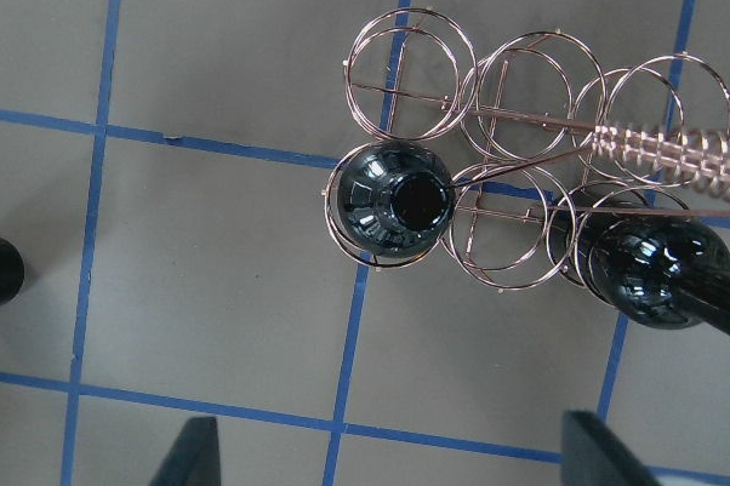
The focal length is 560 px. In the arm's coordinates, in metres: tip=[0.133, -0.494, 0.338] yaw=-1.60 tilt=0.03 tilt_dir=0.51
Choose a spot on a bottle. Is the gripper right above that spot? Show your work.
Bottle: at (394, 193)
Spot straight below the gripper: (365, 258)
Gap right in the picture ≈ 0.009 m
Gap up in the picture ≈ 0.063 m
Picture right, in the arm's axes = (cos(yaw), sin(yaw)) = (cos(-1.60), sin(-1.60)) = (-0.029, -1.000)
Picture up, in the arm's axes = (-sin(yaw), cos(yaw)) = (1.000, -0.029)
Move = gap right × picture right + gap up × picture up = 0.009 × (-0.029, -1.000) + 0.063 × (1.000, -0.029) = (0.063, -0.011) m
Goal = tip + move = (0.133, -0.494) + (0.063, -0.011) = (0.196, -0.505) m
Distance to move = √(0.063² + (-0.011)²) = 0.064 m
Lined up (within 0.02 m)? 0.064 ≥ 0.02, so no
